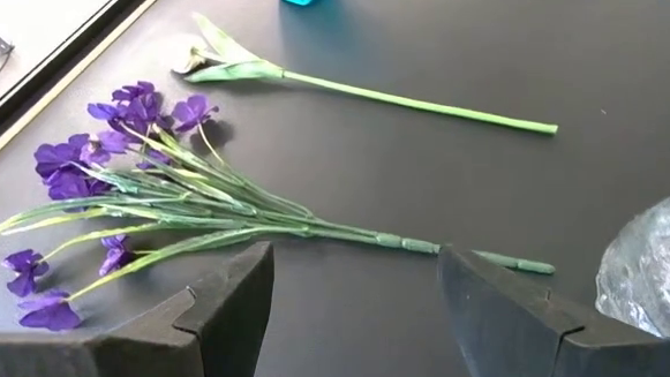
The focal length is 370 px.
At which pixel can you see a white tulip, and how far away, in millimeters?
(226, 65), 308 millimeters

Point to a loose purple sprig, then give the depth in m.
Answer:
(128, 194), 0.255 m

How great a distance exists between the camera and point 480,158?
22.6 centimetres

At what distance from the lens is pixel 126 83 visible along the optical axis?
35.6 cm

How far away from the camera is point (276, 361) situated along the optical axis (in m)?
0.19

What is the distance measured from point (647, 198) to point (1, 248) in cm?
43.2

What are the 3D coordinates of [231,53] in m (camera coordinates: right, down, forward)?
(-0.084, -0.109, 0.303)

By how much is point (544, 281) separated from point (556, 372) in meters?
0.14

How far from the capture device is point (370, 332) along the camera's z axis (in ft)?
0.62

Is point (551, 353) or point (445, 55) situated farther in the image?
point (445, 55)

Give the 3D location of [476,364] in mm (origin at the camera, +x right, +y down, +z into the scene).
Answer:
(32, 40, 85)

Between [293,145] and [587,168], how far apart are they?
17.9 cm

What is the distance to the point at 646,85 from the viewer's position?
22.6 centimetres

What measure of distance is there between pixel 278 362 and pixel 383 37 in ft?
0.81

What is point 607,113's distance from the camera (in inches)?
8.75

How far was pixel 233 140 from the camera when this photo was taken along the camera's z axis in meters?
0.28

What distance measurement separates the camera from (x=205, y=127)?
29.6 centimetres

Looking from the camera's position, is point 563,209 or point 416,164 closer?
point 563,209

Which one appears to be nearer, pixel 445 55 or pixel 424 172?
pixel 424 172
